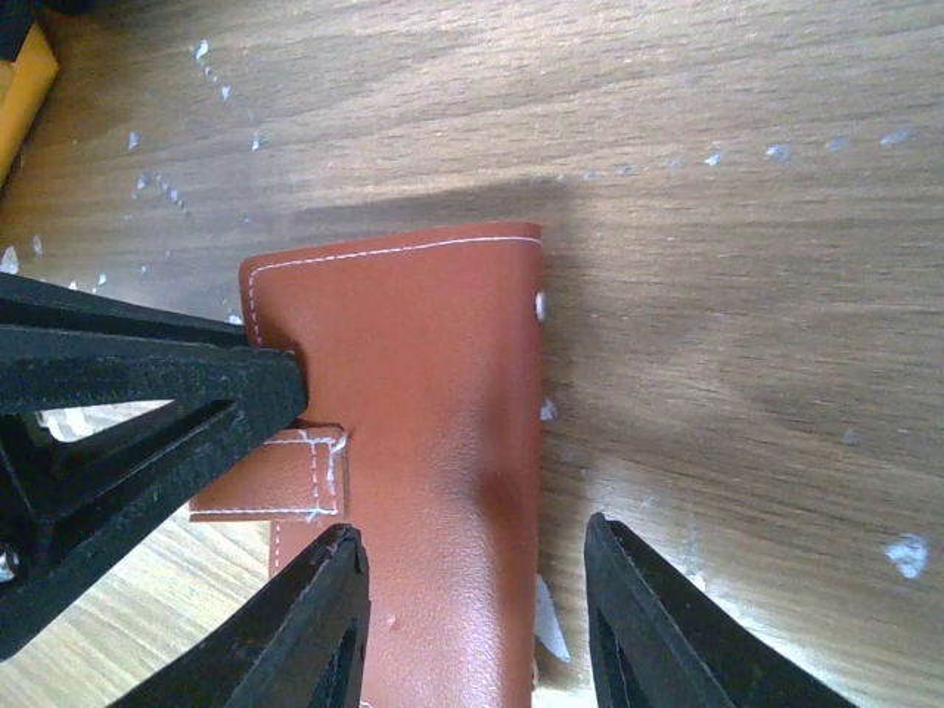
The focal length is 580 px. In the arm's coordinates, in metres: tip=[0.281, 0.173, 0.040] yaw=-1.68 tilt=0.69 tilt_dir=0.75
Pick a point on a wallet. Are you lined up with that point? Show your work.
Wallet: at (410, 331)
Where the gripper would land, going straight down: (527, 524)
Offset right in the picture ≈ -0.024 m
Offset up in the picture ≈ 0.038 m
Picture right, in the arm's axes = (cos(yaw), sin(yaw)) = (cos(-1.68), sin(-1.68)) = (-0.109, -0.994)
Picture up, in the arm's axes = (-sin(yaw), cos(yaw)) = (0.994, -0.109)
Move = offset right × picture right + offset up × picture up = -0.024 × (-0.109, -0.994) + 0.038 × (0.994, -0.109) = (0.040, 0.020) m
Goal = tip + move = (0.281, 0.173) + (0.040, 0.020) = (0.321, 0.193) m
Length of the move = √(0.040² + 0.020²) = 0.045 m
Lined up (within 0.02 m)? 0.045 ≥ 0.02, so no
